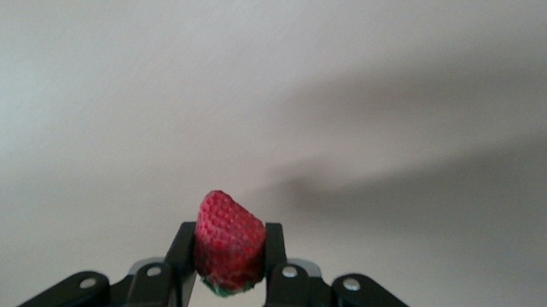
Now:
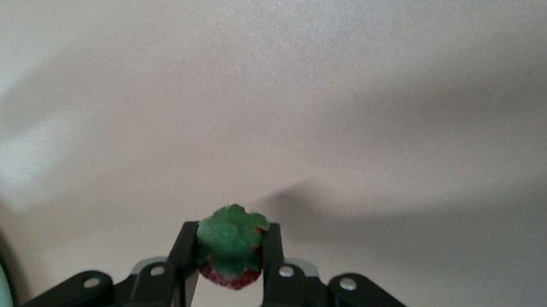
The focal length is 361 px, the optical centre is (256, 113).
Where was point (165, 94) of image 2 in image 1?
[83, 191]
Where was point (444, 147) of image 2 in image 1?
hidden
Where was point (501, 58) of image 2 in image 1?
[311, 214]
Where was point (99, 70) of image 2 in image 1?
[25, 162]
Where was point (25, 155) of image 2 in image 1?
out of view
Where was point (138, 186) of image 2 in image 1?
[55, 256]
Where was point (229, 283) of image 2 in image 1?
moved
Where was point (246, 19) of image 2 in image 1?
[150, 152]
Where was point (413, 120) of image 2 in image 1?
hidden
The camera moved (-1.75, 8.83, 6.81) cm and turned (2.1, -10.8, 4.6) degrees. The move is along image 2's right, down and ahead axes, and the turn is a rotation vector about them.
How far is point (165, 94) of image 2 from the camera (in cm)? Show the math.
In image 1: (83, 191)
Lens distortion: small
Corrected for the turn = (83, 191) rotated by (-2.1, 10.8, -4.6) degrees = (166, 210)
Parallax in y = 210 − 94 = 116 px
Pixels from centre = 210 − 113 = 97 px
Depth = (focal length × move down − pixels from centre × move ahead) / parallax = (361 × 8.83 − 97 × 6.81) / 116 = (3187.63 − 660.57) / 116 = 2527.06 / 116 = 21.8 cm
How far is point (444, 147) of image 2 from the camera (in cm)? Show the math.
In image 1: hidden, so can't triangulate
Depth by eye ≈ 15.8 cm
